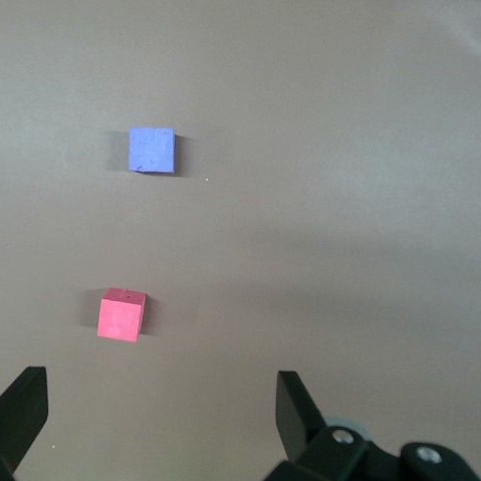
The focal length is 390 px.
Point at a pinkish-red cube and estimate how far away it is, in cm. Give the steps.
Location: (123, 315)
Endpoints: (117, 340), (125, 289)
Span in the image = √((125 - 117)² + (340 - 289)²) = 52 px
Real span ≈ 7.9 cm
Depth = focal length × real span / span in the image = 390 × 7.9 / 52 = 59.2 cm
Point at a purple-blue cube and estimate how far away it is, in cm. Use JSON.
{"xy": [151, 150], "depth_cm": 54.0}
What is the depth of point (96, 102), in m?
0.583
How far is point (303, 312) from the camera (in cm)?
63.4
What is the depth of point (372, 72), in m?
0.573
